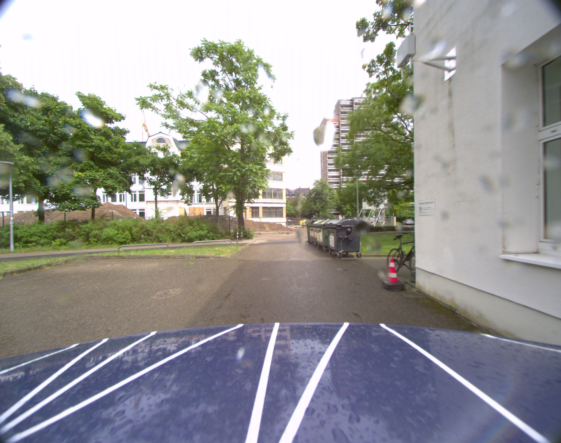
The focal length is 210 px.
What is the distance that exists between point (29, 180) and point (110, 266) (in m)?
10.4

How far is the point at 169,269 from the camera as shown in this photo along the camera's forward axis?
22.1ft

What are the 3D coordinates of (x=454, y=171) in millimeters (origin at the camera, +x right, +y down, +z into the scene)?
(2567, -739, 3065)

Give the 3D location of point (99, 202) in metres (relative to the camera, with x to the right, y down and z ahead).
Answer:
(-11.32, -1.17, 12.68)

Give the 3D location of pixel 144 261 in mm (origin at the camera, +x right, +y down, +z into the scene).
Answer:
(-5263, 1531, 7851)

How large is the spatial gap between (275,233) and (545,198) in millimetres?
23895

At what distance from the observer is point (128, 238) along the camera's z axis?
12.6 metres

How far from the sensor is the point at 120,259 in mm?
7929

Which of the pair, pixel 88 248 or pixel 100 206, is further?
pixel 100 206

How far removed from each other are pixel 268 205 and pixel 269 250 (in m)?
35.1

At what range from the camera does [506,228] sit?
7.86ft

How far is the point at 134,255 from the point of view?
919cm

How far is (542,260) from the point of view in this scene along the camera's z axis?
2.38 metres

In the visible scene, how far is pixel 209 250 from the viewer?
10.7 m

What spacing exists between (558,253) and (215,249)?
10766 millimetres

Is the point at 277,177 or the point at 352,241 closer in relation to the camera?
the point at 352,241

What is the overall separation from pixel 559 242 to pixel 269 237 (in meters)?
17.6

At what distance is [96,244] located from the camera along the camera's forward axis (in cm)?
1262

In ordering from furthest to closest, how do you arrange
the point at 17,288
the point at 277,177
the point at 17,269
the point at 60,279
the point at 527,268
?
the point at 277,177
the point at 17,269
the point at 60,279
the point at 17,288
the point at 527,268

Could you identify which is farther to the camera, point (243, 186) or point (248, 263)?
point (243, 186)

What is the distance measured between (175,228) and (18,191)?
29.3 feet

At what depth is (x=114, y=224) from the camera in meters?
12.8

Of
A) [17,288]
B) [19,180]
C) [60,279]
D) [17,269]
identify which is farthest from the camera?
[19,180]
